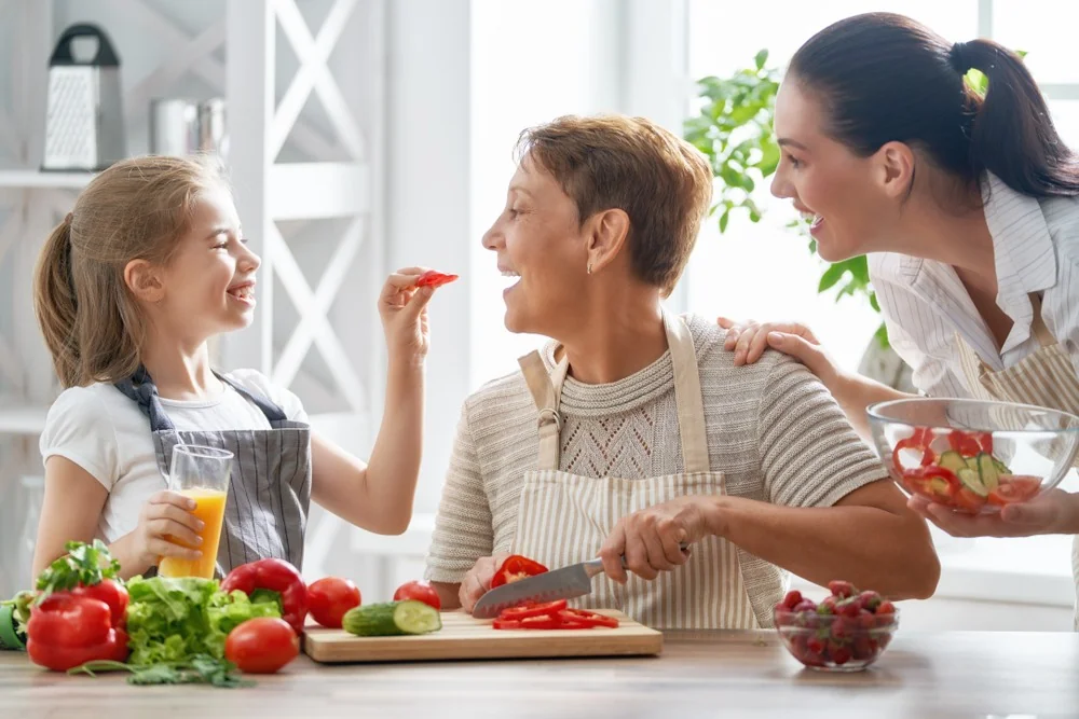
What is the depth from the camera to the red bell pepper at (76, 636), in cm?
296.2
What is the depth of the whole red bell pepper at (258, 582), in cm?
309.5
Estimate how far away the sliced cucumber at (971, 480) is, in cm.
301.4
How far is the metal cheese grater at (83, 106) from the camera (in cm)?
428.7
